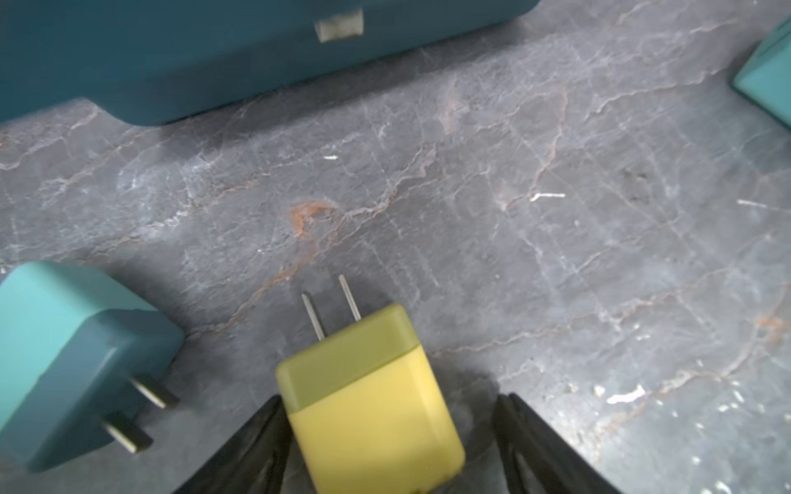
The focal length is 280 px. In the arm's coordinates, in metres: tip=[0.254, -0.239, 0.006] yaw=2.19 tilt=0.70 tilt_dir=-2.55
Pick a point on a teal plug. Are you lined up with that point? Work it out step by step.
Teal plug: at (76, 354)
Where the gripper would land if lowered straight down: (393, 406)
Gap right in the picture ~ -0.089 m
Gap up in the picture ~ 0.018 m
Picture right, in the arm's axes = (cos(yaw), sin(yaw)) = (cos(2.19), sin(2.19)) = (-0.580, 0.814)
Picture up, in the arm's axes = (-sin(yaw), cos(yaw)) = (-0.814, -0.580)
Move = gap right * picture right + gap up * picture up = -0.089 * (-0.580, 0.814) + 0.018 * (-0.814, -0.580) = (0.037, -0.083) m
New position = tip + move = (0.254, -0.239) + (0.037, -0.083) = (0.291, -0.322) m
Length of the move = sqrt(0.037**2 + (-0.083)**2) = 0.091 m
Lined up (within 0.02 m)? 0.091 >= 0.02, so no
